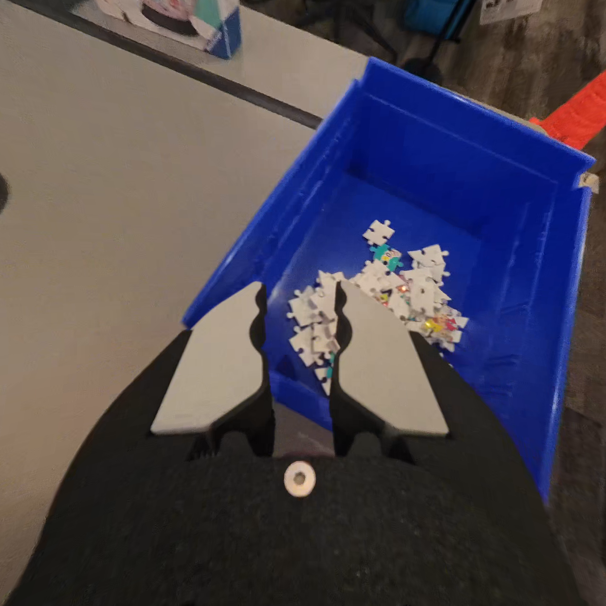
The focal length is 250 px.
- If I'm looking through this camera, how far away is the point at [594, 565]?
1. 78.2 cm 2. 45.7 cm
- 1.
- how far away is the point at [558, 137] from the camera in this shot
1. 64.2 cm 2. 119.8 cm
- 2.
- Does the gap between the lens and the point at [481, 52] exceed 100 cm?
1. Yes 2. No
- 1.
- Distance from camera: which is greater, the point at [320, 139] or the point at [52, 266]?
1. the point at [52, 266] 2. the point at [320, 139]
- 1.
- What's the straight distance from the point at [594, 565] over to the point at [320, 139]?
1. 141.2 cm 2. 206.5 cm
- 1.
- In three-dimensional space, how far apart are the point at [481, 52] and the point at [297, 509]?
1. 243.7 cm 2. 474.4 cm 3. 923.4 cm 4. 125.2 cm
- 1.
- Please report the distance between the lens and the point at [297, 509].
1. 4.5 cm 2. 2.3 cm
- 1.
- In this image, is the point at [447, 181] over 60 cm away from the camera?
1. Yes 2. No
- 2.
